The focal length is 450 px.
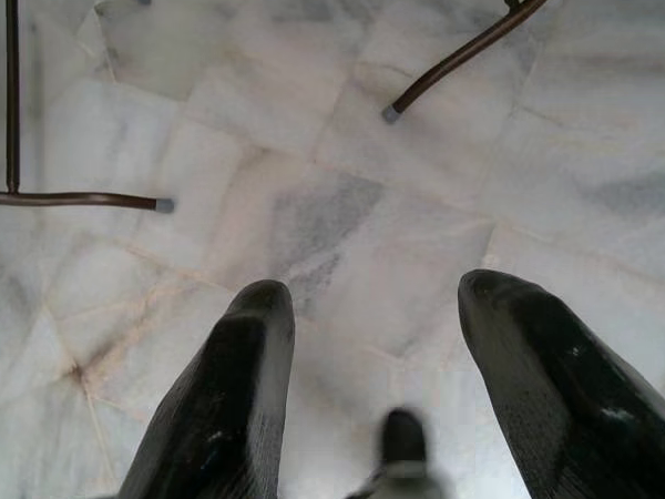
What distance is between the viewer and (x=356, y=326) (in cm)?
69.8

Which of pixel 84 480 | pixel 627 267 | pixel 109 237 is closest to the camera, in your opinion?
pixel 627 267

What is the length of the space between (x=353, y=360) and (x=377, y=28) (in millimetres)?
610

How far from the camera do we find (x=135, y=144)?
0.869 meters

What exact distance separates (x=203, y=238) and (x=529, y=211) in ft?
1.774

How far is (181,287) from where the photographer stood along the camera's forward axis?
2.546 feet

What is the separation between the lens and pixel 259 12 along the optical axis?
89.2cm

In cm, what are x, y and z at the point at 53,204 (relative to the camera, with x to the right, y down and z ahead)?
(-45.4, -7.3, 73.0)

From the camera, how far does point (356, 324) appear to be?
2.294ft

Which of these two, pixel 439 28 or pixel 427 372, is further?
pixel 439 28

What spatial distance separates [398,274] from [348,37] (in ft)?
1.548

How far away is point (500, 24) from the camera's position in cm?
60.9

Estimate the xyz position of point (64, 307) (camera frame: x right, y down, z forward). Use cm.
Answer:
(-48.5, 10.6, 81.4)

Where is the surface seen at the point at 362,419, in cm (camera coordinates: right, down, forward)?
(4.5, 25.1, 66.5)

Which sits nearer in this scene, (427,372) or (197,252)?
(427,372)

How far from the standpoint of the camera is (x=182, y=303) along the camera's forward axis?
2.521ft

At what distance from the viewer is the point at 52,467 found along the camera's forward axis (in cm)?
74.7

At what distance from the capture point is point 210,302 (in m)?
0.759

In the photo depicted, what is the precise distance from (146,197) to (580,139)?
0.753 m

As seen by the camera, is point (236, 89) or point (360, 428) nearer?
point (360, 428)

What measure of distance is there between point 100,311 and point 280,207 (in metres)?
0.370

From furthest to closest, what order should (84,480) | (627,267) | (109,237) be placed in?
(109,237) → (84,480) → (627,267)

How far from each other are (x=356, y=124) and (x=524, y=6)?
31.1cm
